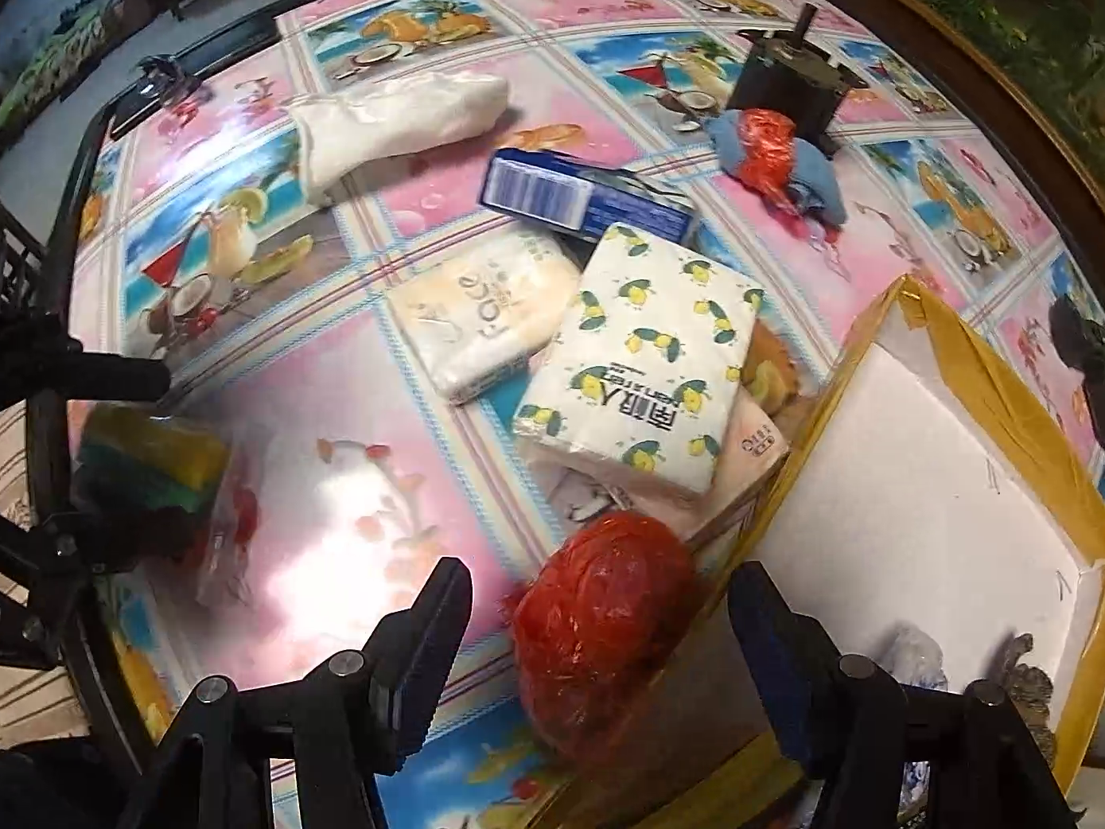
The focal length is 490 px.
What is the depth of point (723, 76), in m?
0.246
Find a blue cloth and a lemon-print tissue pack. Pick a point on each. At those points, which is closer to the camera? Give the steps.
Blue cloth: at (811, 184), depth ≈ 19.1 cm
Lemon-print tissue pack: at (631, 393), depth ≈ 12.5 cm
Compare the depths: 12.5 < 19.1
Answer: lemon-print tissue pack
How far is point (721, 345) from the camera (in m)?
0.131
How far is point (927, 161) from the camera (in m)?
0.265
